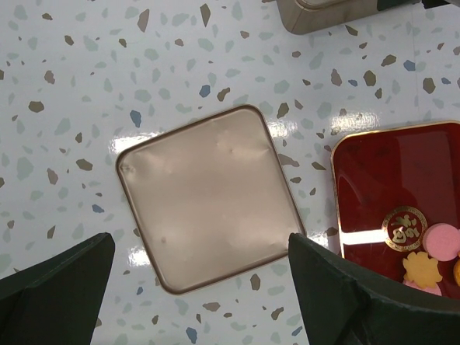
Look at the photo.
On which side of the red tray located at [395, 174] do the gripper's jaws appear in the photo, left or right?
Left
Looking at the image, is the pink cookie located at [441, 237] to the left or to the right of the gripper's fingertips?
Right
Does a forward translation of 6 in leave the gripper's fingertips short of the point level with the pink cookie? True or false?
False
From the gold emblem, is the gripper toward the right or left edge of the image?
Left
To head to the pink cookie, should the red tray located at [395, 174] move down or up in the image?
Down
